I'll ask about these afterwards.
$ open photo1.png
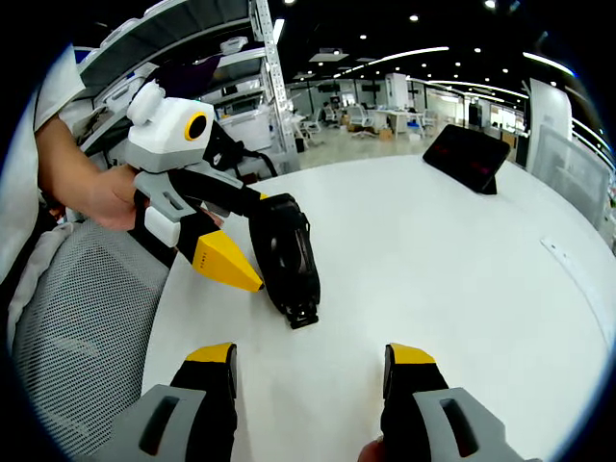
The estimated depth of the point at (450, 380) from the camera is 0.10 m.
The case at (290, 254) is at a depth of 0.16 m.
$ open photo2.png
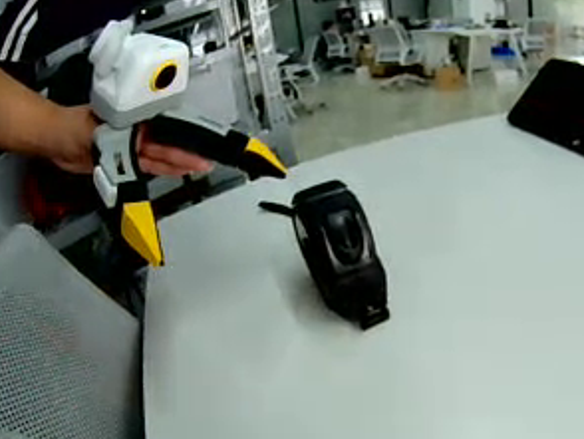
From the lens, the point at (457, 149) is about 0.57 m away.
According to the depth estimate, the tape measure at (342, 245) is 0.29 m from the camera.
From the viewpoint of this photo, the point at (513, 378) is 0.21 m away.
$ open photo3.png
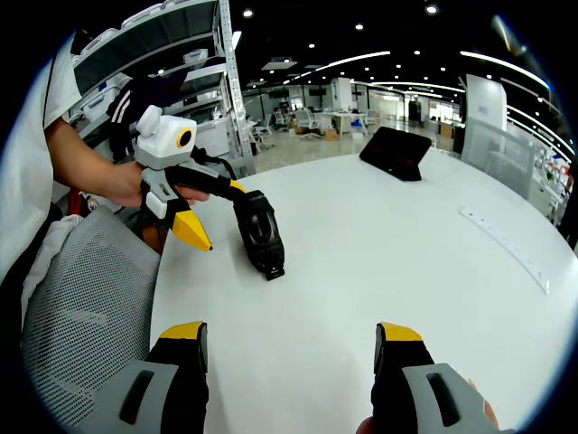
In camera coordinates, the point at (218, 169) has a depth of 0.95 m.
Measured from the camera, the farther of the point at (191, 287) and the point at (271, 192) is the point at (271, 192).
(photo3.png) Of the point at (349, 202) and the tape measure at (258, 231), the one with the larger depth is the point at (349, 202).
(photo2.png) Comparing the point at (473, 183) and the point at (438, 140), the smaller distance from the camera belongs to the point at (473, 183).
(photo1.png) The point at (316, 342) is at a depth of 0.16 m.
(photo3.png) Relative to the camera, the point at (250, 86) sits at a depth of 4.52 m.
